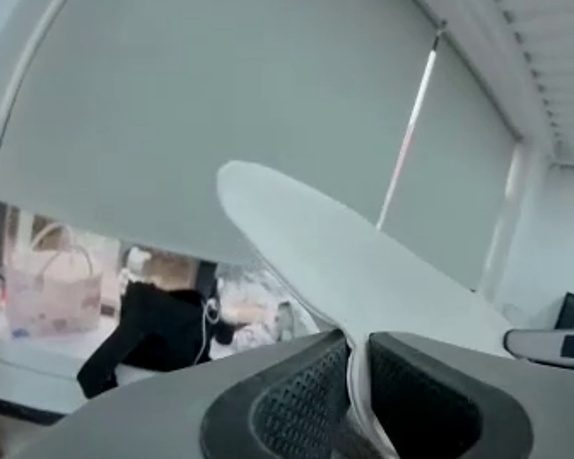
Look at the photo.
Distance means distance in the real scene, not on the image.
The Euclidean distance from point x=424, y=72 to point x=559, y=128 measures 2.18m.
From the look of it, point x=238, y=50 is 0.89m from the camera.
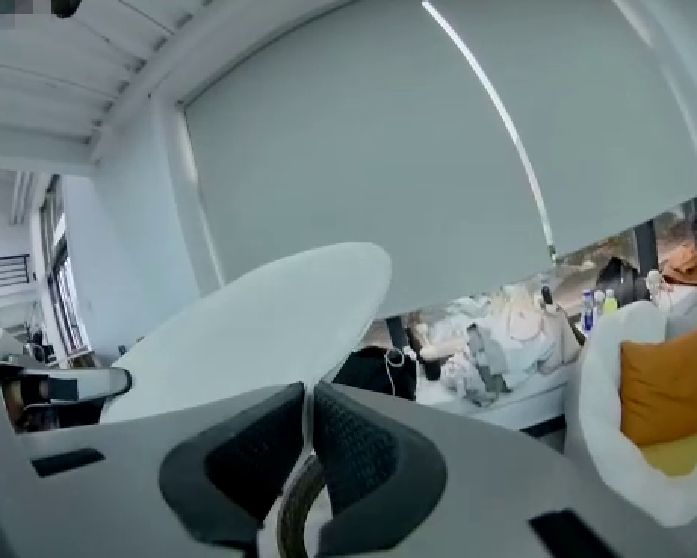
The Euclidean distance from point x=177, y=256 to point x=132, y=164 measures 0.88m.
From the look of it, point x=525, y=247 is 0.92m from the camera.
